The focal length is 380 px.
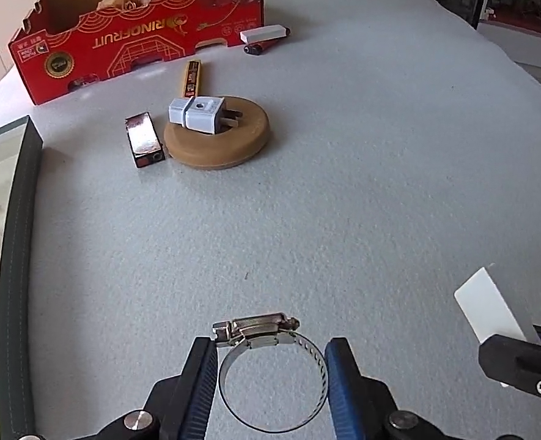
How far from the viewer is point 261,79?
14.24 inches

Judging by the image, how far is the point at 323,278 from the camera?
0.22 metres

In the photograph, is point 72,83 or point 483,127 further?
point 72,83

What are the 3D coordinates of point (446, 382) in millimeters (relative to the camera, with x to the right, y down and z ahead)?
(96, 86, 174)

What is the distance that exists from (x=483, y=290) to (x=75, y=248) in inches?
9.63

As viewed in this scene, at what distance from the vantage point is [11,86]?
0.42 meters

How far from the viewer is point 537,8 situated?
1352mm

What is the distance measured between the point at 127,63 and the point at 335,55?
0.775 ft

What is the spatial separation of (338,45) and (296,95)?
0.13 m

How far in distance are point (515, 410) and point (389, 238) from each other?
0.14 meters

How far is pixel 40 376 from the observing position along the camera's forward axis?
0.18m

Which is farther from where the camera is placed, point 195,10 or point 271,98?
point 195,10

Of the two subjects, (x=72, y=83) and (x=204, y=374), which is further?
(x=72, y=83)

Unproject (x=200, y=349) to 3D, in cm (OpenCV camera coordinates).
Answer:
(-2.1, 3.9, 10.7)

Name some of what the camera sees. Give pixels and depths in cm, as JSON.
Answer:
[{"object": "hose clamp", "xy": [274, 376], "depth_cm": 18.1}]

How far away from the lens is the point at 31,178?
0.27 m

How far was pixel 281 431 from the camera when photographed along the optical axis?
0.532ft

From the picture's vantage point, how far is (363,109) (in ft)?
1.07
